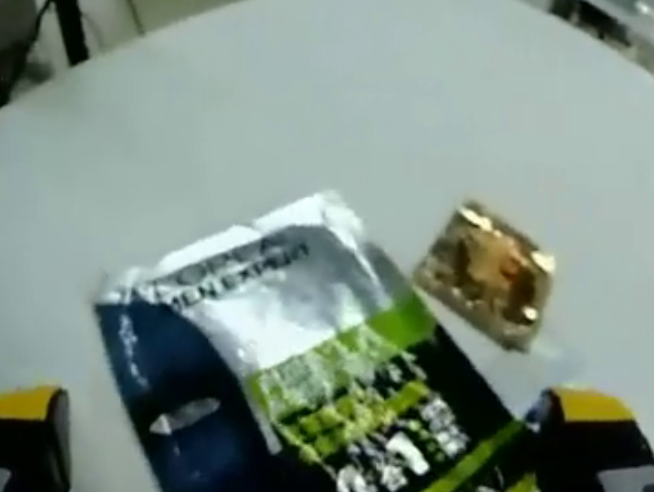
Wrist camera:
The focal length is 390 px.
### which is nearer, pixel (265, 64) or pixel (280, 289)
Pixel (280, 289).

### Give the depth of pixel (594, 130) relative to the camera.
29.7 centimeters.

### I'd like the distance from the camera to pixel (539, 320).
16.1 centimeters.

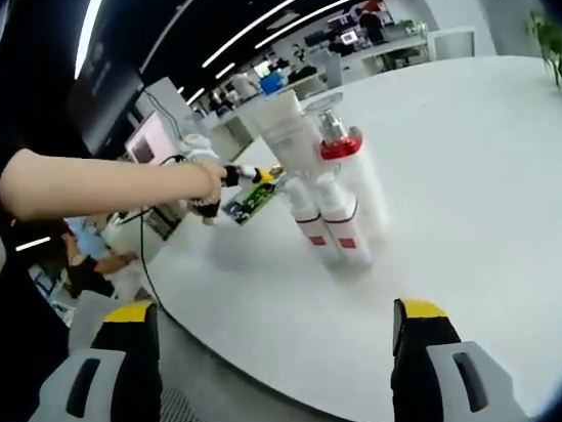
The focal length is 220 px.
### which is nearer, pixel (231, 113) or pixel (346, 203)
Pixel (346, 203).

### Give the depth of pixel (381, 352) relative to the camera.
14.6 centimeters.

### I'd like the distance from the camera to pixel (201, 352).
24.9 centimeters.

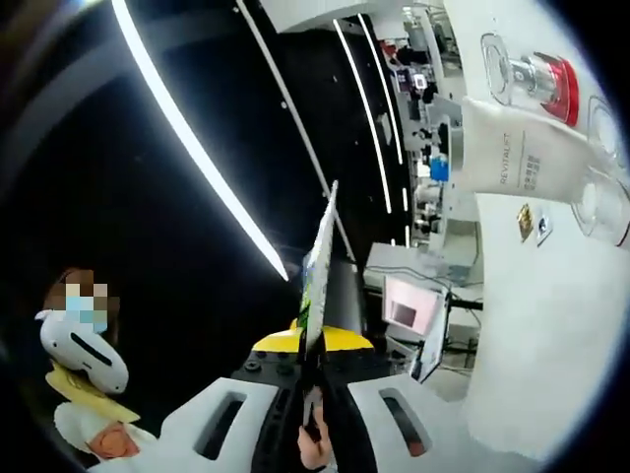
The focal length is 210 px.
### which is nearer, pixel (393, 80) or pixel (314, 100)
Pixel (314, 100).

### Give the depth of pixel (204, 74) relative to the camera.
158.8 centimeters.

### I'd like the distance from the camera to pixel (281, 218).
287.6 centimeters.

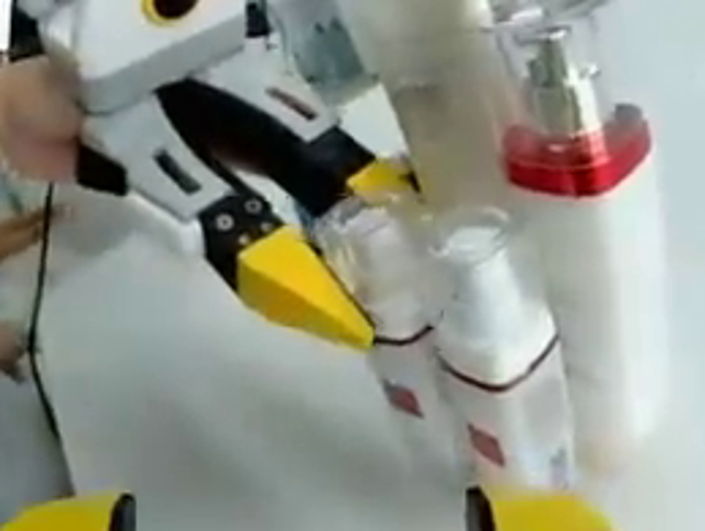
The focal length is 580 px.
### which is nearer, pixel (632, 477) or pixel (298, 464)
Pixel (632, 477).

### Give the depth of pixel (314, 309) relative to the camera.
17.5 centimeters.

### I'd like the distance from the camera to pixel (159, 434).
32.4 centimeters.

